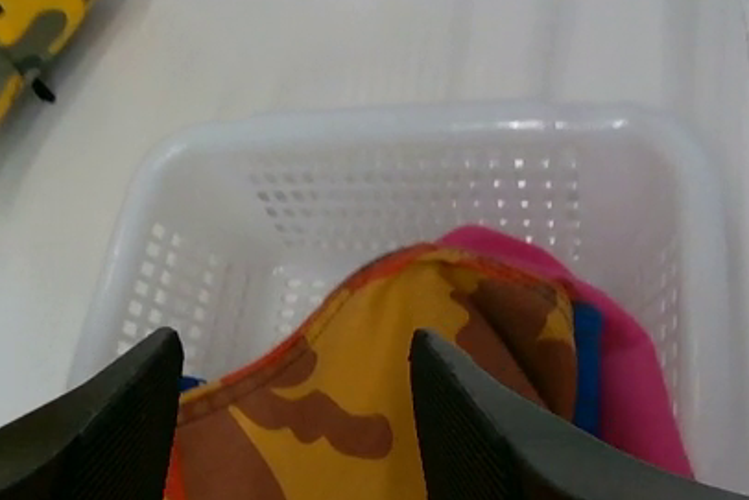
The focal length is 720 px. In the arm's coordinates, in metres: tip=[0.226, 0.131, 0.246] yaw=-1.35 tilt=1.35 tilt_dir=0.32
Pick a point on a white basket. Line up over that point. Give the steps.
White basket: at (406, 163)
Going straight down, the gripper lands at: (499, 485)
Gap right in the image ≈ -0.012 m
Gap up in the image ≈ 0.131 m
Image right, in the arm's axes = (cos(yaw), sin(yaw)) = (cos(-1.35), sin(-1.35)) = (0.219, -0.976)
Image up, in the arm's axes = (-sin(yaw), cos(yaw)) = (0.976, 0.219)
Move = gap right * image right + gap up * image up = -0.012 * (0.219, -0.976) + 0.131 * (0.976, 0.219) = (0.125, 0.040) m
New position = tip + move = (0.226, 0.131) + (0.125, 0.040) = (0.351, 0.171) m
Length of the move = sqrt(0.125^2 + 0.040^2) = 0.131 m
Lined up before the move (within 0.02 m)? 0.131 >= 0.02, so no
